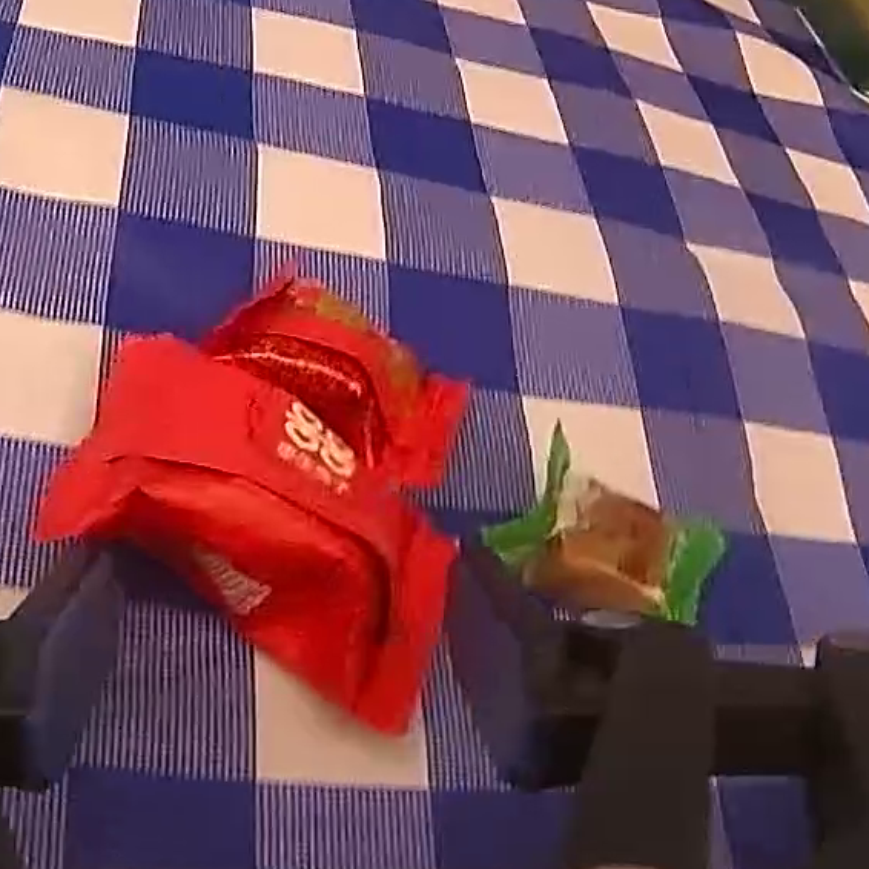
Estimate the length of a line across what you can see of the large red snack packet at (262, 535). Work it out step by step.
Physical span: about 3.3 cm
Edge pixels: (222, 608), (326, 423)
Span in the image = sqrt((326 - 222)^2 + (608 - 423)^2) = 212 px
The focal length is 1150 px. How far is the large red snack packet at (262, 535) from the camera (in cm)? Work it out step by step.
Depth = focal length * physical span / span in the image = 1150 * 3.3 / 212 = 17.9 cm
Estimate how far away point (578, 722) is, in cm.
9.5
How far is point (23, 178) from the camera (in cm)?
22.3
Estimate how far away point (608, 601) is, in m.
0.192
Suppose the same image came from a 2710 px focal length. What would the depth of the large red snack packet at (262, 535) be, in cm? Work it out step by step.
Depth = focal length * physical span / span in the image = 2710 * 3.3 / 212 = 42.2 cm
